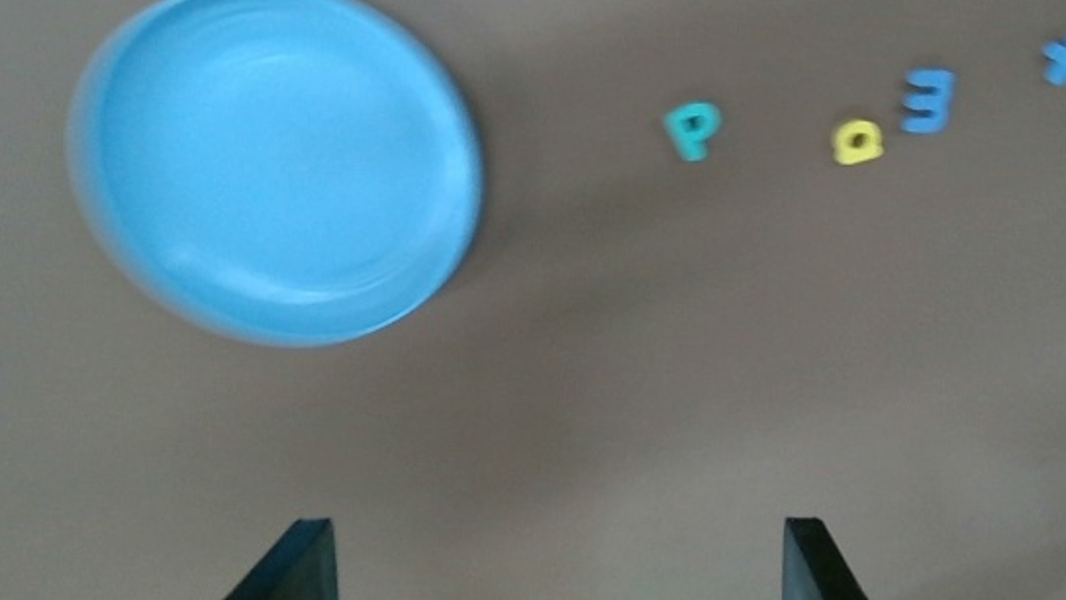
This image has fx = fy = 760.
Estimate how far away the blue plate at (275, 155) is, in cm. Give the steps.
Actual span: about 22.3 cm
Opposite edges: (71, 162), (481, 162)
Span in the image = 481 - 71 = 410 px
Depth = focal length * actual span / span in the image = 760 * 22.3 / 410 = 41.3 cm
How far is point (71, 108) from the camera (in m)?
0.40
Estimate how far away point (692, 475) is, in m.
0.53
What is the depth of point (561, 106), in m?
0.43
